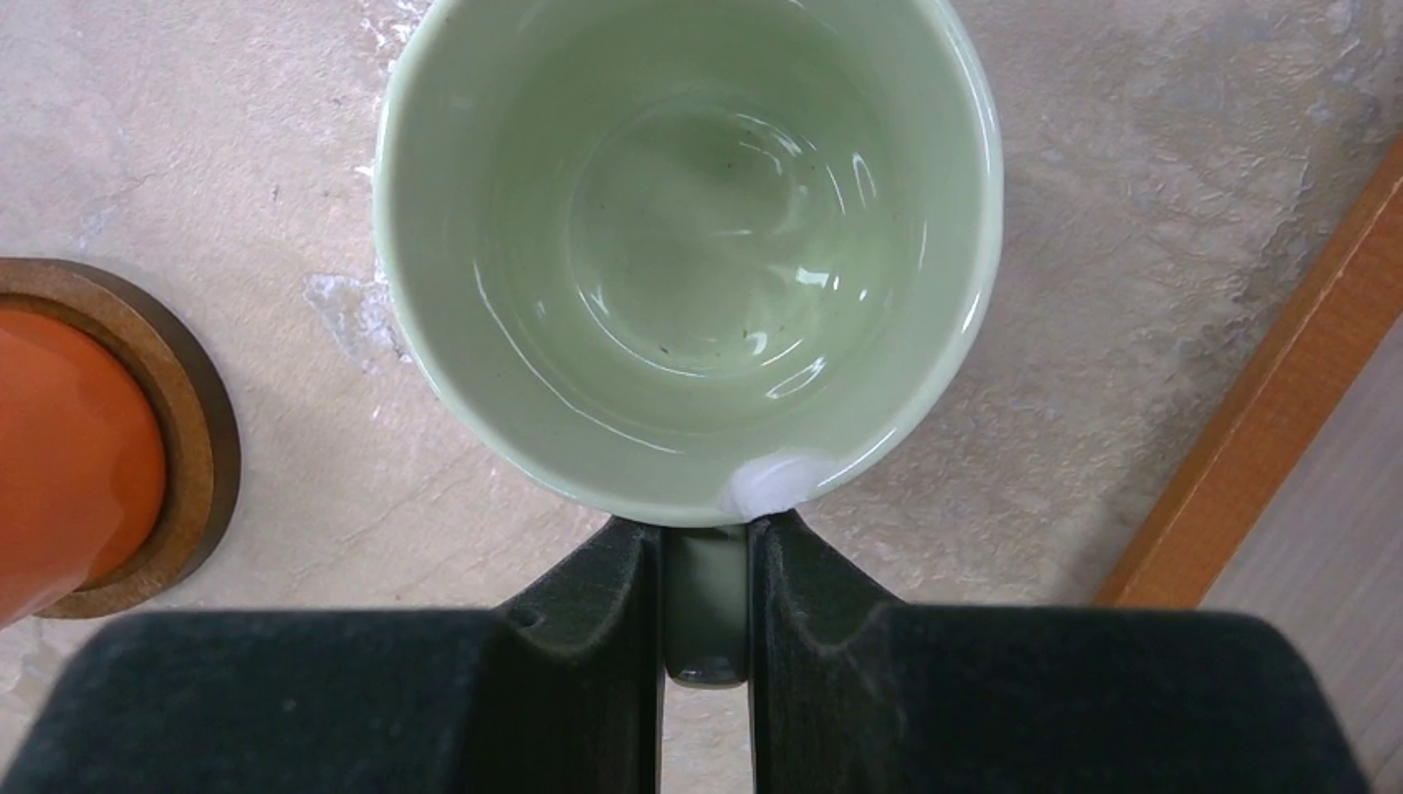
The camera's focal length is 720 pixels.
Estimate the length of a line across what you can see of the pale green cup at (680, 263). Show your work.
Physical size: about 8.6 cm
Edge pixels: (386, 263), (996, 263)
Size in the image = 996 - 386 = 610 px
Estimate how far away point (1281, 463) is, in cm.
17.3
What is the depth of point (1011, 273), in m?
0.192
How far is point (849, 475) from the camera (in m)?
0.105
